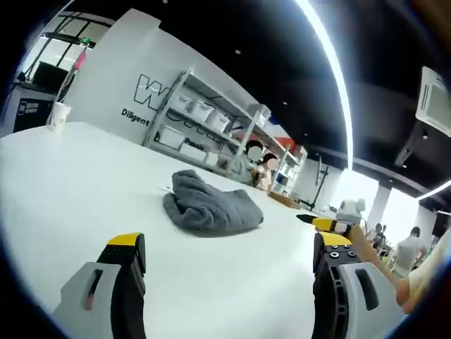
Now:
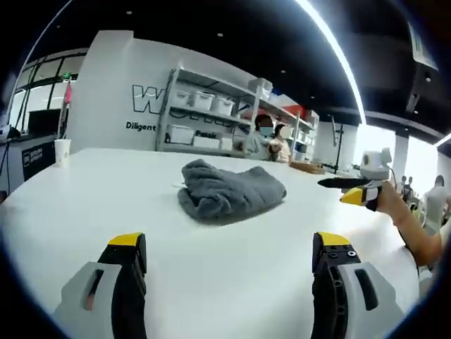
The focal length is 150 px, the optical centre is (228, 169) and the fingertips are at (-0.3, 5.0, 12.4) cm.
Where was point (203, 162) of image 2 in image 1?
[195, 173]
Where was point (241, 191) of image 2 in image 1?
[225, 209]
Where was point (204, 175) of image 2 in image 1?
[194, 186]
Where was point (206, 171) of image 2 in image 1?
[195, 183]
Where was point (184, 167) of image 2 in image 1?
[176, 173]
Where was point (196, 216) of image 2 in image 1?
[180, 224]
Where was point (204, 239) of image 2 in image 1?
[184, 247]
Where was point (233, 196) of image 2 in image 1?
[217, 213]
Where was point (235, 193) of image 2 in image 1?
[219, 209]
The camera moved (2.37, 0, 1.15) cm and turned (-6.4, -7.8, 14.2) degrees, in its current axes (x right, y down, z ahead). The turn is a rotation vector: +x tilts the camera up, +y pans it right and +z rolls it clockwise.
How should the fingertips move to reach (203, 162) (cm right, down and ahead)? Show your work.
In image 1: (195, 173)
Lens distortion: small
Without the rotation = (195, 173) rotated by (6.4, 7.8, -14.2) degrees = (216, 162)
Disparity in x = 216 - 203 = 13 px
Pixels from centre = 216 - 228 = -12 px
Depth = (focal length * move right - pixels from centre * move ahead) / disparity = (150 * 2.37 - (-12) * 1.15) / 13 = (355.5 - (-13.8)) / 13 = 369.3 / 13 = 28.4 cm
Right of the camera = (x - centre x) * depth / focal length = (203 - 228) * 28.4 / 150 = -4.7 cm
Down from the camera = (y - centre y) * depth / focal length = (162 - 169) * 28.4 / 150 = -1.3 cm
Offset = (right, down, depth) - fingertips = (-4.7, -1.3, 28.4) - (-0.3, 5.0, 12.4) = (-4.4, -6.3, 16.0) cm
Between the fingers? no
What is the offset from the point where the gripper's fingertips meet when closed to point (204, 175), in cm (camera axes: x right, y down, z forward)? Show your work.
In image 1: (194, 186)
Lens distortion: small
Without the rotation = (194, 186) rotated by (6.4, 7.8, -14.2) degrees = (218, 174)
Disparity in x = 218 - 204 = 14 px
Pixels from centre = 218 - 228 = -10 px
Depth = (focal length * move right - pixels from centre * move ahead) / disparity = (150 * 2.37 - (-10) * 1.15) / 14 = (355.5 - (-11.5)) / 14 = 367 / 14 = 26.2 cm
Right of the camera = (x - centre x) * depth / focal length = (204 - 228) * 26.2 / 150 = -4.2 cm
Down from the camera = (y - centre y) * depth / focal length = (175 - 169) * 26.2 / 150 = 1.0 cm
Offset = (right, down, depth) - fingertips = (-4.2, 1.0, 26.2) - (-0.3, 5.0, 12.4) = (-3.9, -4.0, 13.8) cm
Between the fingers? no
